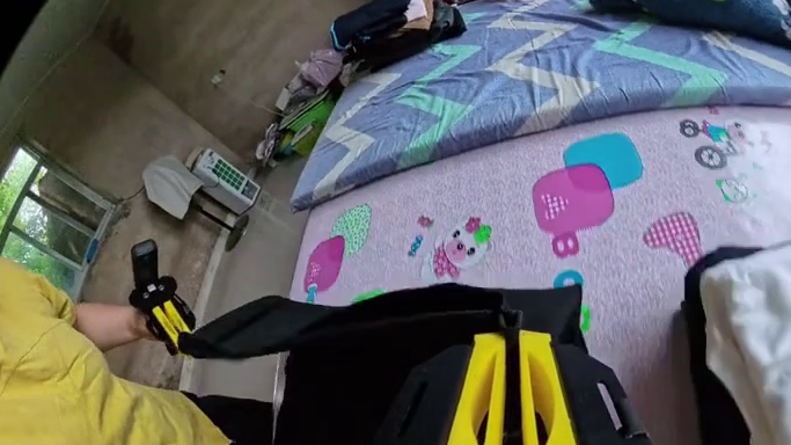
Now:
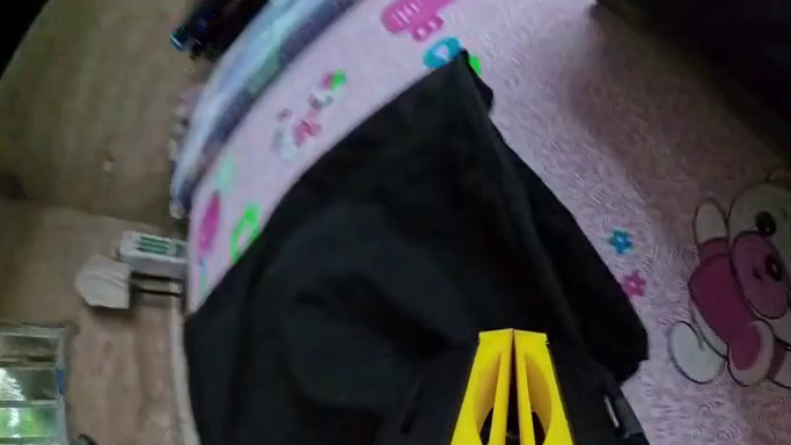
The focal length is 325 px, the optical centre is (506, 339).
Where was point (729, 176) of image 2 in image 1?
out of view
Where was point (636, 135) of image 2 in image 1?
[649, 430]
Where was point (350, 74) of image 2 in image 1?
[494, 239]
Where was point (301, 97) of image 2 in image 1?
[445, 219]
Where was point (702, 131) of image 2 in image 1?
[683, 442]
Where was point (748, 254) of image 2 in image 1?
out of view
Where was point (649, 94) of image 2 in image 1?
[669, 406]
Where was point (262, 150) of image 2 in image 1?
[395, 238]
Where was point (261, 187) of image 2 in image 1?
[391, 280]
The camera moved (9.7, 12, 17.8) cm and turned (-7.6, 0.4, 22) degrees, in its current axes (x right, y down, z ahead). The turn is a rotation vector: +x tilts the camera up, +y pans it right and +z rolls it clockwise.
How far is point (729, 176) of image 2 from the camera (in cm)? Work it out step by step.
Match in image 1: out of view, so can't triangulate
Depth by eye ≈ 15.3 cm
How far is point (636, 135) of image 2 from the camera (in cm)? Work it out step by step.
Match in image 1: (649, 430)
Lens distortion: too large to triangulate
Depth by eye ≈ 17.3 cm
